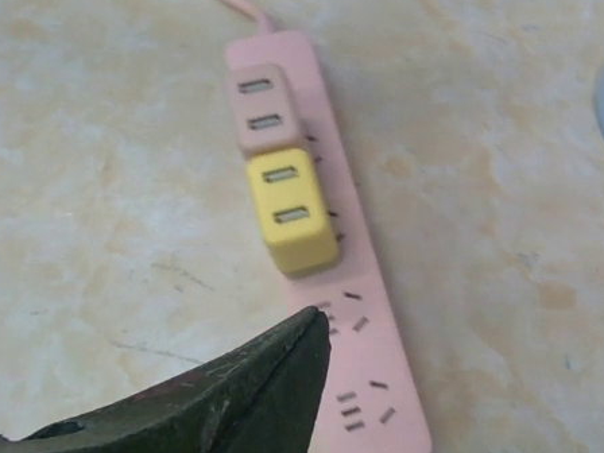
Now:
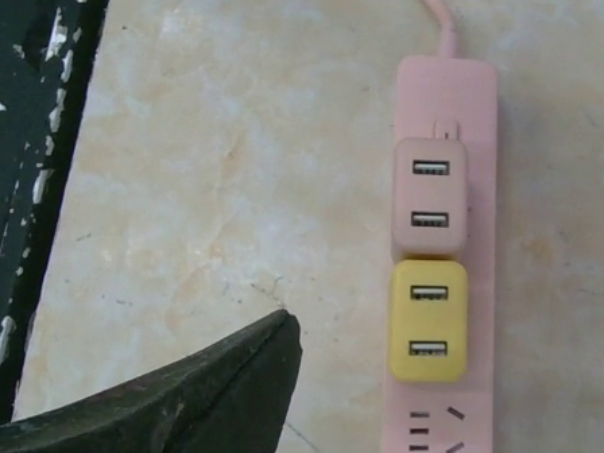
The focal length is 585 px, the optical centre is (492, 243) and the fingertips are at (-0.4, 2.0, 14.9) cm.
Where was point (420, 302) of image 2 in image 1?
[275, 184]
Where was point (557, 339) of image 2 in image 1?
[433, 231]
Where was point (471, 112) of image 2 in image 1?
[294, 67]
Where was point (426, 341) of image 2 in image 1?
[288, 210]
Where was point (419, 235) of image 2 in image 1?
[259, 135]
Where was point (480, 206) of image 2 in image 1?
[325, 135]
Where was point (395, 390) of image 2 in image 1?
[294, 293]
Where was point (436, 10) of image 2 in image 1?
[249, 11]
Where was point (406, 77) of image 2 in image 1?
[232, 56]
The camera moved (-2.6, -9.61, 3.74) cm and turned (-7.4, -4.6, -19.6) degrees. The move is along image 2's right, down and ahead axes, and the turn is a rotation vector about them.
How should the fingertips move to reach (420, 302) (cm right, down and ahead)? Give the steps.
Match in image 1: (275, 184)
Lens distortion: small
With the camera's turn undone = (275, 184) rotated by (7.4, 4.6, 19.6) degrees = (366, 48)
Disparity in y = 48 - 302 = -254 px
Pixels from centre = 48 - 243 = -195 px
Depth = (focal length * move down - pixels from centre * move ahead) / disparity = (585 * (-9.61) - (-195) * 3.74) / (-254) = (-5621.85 - (-729.3)) / (-254) = -4892.55 / (-254) = 19.3 cm
Right of the camera = (x - centre x) * depth / focal length = (420 - 492) * 19.3 / 585 = -2.4 cm
Down from the camera = (y - centre y) * depth / focal length = (302 - 243) * 19.3 / 585 = 1.9 cm
From the fingertips = (right, down, depth) - fingertips = (-2.4, 1.9, 19.3) - (-0.4, 2.0, 14.9) = (-2.0, -0.1, 4.4) cm
Would closing now pinch that exact spot? no
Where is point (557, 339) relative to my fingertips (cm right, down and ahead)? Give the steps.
Match in image 1: (433, 231)
Lens distortion: small
With the camera's turn undone = (433, 231) rotated by (7.4, 4.6, 19.6) degrees = (499, 145)
Disparity in y = 145 - 339 = -194 px
Pixels from centre = 145 - 243 = -98 px
Depth = (focal length * move down - pixels from centre * move ahead) / disparity = (585 * (-9.61) - (-98) * 3.74) / (-194) = (-5621.85 - (-366.52)) / (-194) = -5255.33 / (-194) = 27.1 cm
Right of the camera = (x - centre x) * depth / focal length = (557 - 492) * 27.1 / 585 = 3.0 cm
Down from the camera = (y - centre y) * depth / focal length = (339 - 243) * 27.1 / 585 = 4.4 cm
From the fingertips = (right, down, depth) - fingertips = (3.0, 4.4, 27.1) - (-0.4, 2.0, 14.9) = (3.4, 2.4, 12.2) cm
Would closing now pinch that exact spot? no
